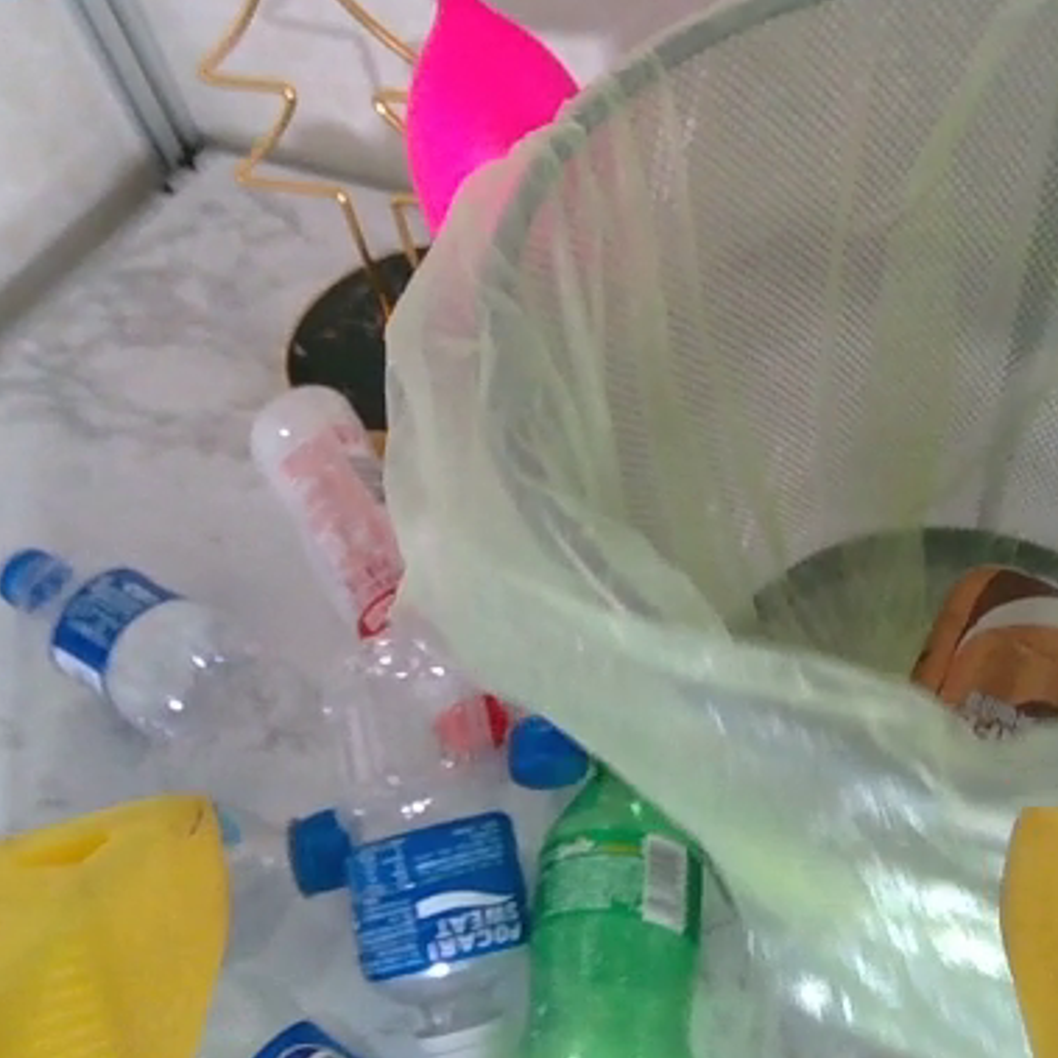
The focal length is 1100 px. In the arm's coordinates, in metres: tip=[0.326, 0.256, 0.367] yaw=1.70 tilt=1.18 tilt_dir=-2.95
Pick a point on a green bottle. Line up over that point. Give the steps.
Green bottle: at (604, 933)
Going straight down, the gripper lands: below the picture
Error right in the picture ≈ -0.044 m
Error up in the picture ≈ 0.090 m
Picture right, in the arm's axes = (cos(yaw), sin(yaw)) = (cos(1.70), sin(1.70)) = (-0.129, 0.992)
Picture up, in the arm's axes = (-sin(yaw), cos(yaw)) = (-0.992, -0.129)
Move = error right × picture right + error up × picture up = -0.044 × (-0.129, 0.992) + 0.090 × (-0.992, -0.129) = (-0.084, -0.055) m
Goal = tip + move = (0.326, 0.256) + (-0.084, -0.055) = (0.242, 0.201) m
Length of the move = √((-0.084)² + (-0.055)²) = 0.100 m
Lined up already (within 0.02 m)? 0.100 ≥ 0.02, so no
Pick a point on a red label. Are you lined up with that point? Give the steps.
Red label: at (333, 515)
Going straight down, the gripper lands: below the picture
Error right in the picture ≈ -0.172 m
Error up in the picture ≈ 0.277 m
Picture right, in the arm's axes = (cos(yaw), sin(yaw)) = (cos(1.70), sin(1.70)) = (-0.129, 0.992)
Picture up, in the arm's axes = (-sin(yaw), cos(yaw)) = (-0.992, -0.129)
Move = error right × picture right + error up × picture up = -0.172 × (-0.129, 0.992) + 0.277 × (-0.992, -0.129) = (-0.253, -0.206) m
Goal = tip + move = (0.326, 0.256) + (-0.253, -0.206) = (0.073, 0.050) m
Length of the move = √((-0.253)² + (-0.206)²) = 0.326 m
Lined up (within 0.02 m)? 0.326 ≥ 0.02, so no
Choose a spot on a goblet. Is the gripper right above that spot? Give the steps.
Goblet: at (464, 68)
Going straight down, the gripper lands: below the picture
Error right in the picture ≈ -0.073 m
Error up in the picture ≈ 0.334 m
Picture right, in the arm's axes = (cos(yaw), sin(yaw)) = (cos(1.70), sin(1.70)) = (-0.129, 0.992)
Picture up, in the arm's axes = (-sin(yaw), cos(yaw)) = (-0.992, -0.129)
Move = error right × picture right + error up × picture up = -0.073 × (-0.129, 0.992) + 0.334 × (-0.992, -0.129) = (-0.322, -0.116) m
Goal = tip + move = (0.326, 0.256) + (-0.322, -0.116) = (0.004, 0.140) m
Length of the move = √((-0.322)² + (-0.116)²) = 0.342 m
Lined up (within 0.02 m)? 0.342 ≥ 0.02, so no
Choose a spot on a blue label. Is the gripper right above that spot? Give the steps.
Blue label: at (417, 889)
Going straight down, the gripper lands: below the picture
Error right in the picture ≈ -0.109 m
Error up in the picture ≈ 0.104 m
Picture right, in the arm's axes = (cos(yaw), sin(yaw)) = (cos(1.70), sin(1.70)) = (-0.129, 0.992)
Picture up, in the arm's axes = (-sin(yaw), cos(yaw)) = (-0.992, -0.129)
Move = error right × picture right + error up × picture up = -0.109 × (-0.129, 0.992) + 0.104 × (-0.992, -0.129) = (-0.089, -0.122) m
Goal = tip + move = (0.326, 0.256) + (-0.089, -0.122) = (0.237, 0.134) m
Length of the move = √((-0.089)² + (-0.122)²) = 0.151 m
Lined up (within 0.02 m)? 0.151 ≥ 0.02, so no
